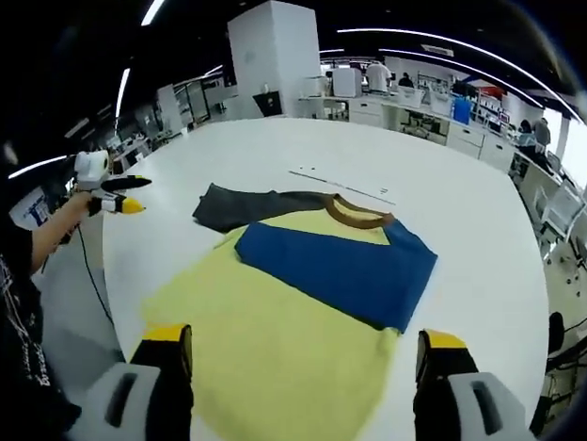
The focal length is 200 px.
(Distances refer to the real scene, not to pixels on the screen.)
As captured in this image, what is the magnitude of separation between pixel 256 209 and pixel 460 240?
41.6cm

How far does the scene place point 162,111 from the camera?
14.783 feet

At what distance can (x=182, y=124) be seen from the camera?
16.578 ft

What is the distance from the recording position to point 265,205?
1.359ft

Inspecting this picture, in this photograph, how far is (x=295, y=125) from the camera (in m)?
0.956

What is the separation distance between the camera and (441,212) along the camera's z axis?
339 millimetres

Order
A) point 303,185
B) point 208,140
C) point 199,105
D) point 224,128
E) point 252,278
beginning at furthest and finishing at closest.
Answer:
point 199,105 > point 224,128 > point 208,140 > point 303,185 > point 252,278

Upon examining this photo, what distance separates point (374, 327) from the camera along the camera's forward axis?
19.9 centimetres

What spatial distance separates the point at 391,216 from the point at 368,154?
32.7 centimetres

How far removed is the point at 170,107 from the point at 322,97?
17.377ft

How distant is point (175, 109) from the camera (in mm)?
4722

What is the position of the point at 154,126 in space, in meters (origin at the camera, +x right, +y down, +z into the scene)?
(-4.232, -2.965, 4.476)

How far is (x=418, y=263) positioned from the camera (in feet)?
0.828

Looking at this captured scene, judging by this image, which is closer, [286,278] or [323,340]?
[323,340]

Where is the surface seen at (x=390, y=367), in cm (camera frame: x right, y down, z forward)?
(10.8, 16.2, 15.7)

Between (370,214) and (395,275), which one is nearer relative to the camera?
(395,275)

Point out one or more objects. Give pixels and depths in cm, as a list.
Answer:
- blue sleeve [344, 274]: 26.1 cm
- brown collar [356, 220]: 34.1 cm

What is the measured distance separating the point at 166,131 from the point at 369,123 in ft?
18.823
